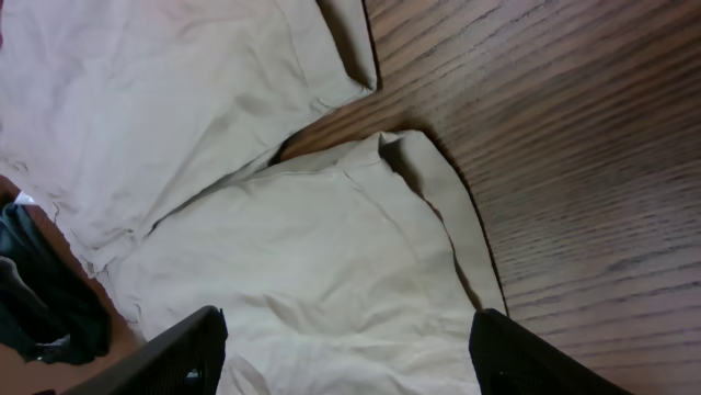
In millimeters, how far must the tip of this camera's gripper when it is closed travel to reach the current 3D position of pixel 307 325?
243

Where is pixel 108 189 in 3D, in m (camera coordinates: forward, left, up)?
(0.399, 0.270, 0.008)

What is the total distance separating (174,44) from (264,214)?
5.57 inches

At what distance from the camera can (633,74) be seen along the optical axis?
0.461 ft

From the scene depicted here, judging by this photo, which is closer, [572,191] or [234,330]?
[572,191]

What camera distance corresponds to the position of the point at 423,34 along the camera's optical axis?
173 millimetres

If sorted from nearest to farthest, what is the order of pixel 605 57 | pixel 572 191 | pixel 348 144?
pixel 605 57 < pixel 572 191 < pixel 348 144

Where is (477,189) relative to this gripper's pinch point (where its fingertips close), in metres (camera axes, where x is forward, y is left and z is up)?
(0.097, -0.070, 0.039)

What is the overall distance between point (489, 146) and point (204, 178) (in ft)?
0.762

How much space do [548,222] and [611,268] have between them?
3.7 cm

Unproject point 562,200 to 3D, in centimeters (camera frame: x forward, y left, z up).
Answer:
(17.3, -10.5, -0.2)

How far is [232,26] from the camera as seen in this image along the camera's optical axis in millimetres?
225

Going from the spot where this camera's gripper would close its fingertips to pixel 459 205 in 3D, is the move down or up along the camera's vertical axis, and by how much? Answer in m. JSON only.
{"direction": "up", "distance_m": 0.029}

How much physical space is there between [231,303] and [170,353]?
32.7 centimetres

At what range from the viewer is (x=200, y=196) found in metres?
0.320

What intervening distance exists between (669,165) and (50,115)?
1.750 ft

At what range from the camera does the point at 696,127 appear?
138 mm

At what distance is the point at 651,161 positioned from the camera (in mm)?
149

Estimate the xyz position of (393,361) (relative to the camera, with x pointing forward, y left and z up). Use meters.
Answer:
(0.283, -0.037, -0.132)

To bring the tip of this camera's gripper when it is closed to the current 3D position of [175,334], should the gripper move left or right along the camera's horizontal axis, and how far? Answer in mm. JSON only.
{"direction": "left", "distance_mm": 36}

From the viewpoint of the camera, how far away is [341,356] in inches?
12.43

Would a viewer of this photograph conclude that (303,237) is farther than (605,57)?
Yes

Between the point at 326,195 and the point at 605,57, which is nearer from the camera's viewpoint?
the point at 605,57

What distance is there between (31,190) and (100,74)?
331 millimetres

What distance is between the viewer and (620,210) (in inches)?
6.40

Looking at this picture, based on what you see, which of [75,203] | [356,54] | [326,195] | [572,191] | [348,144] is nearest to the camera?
[572,191]

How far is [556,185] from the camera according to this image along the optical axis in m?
0.172
